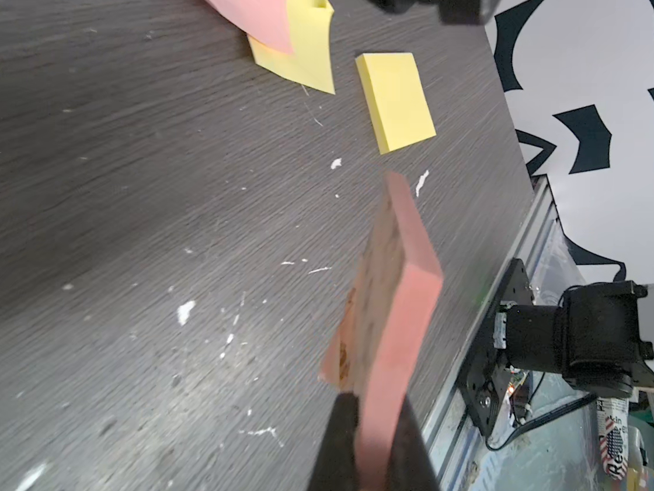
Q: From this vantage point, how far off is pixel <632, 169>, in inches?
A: 21.2 in
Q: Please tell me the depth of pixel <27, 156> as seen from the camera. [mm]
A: 161 mm
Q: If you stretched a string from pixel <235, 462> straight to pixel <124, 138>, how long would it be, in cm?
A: 15.7 cm
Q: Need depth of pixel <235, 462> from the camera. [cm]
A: 21.6 cm
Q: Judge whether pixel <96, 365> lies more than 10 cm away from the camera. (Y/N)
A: Y
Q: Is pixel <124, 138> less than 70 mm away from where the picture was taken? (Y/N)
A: N
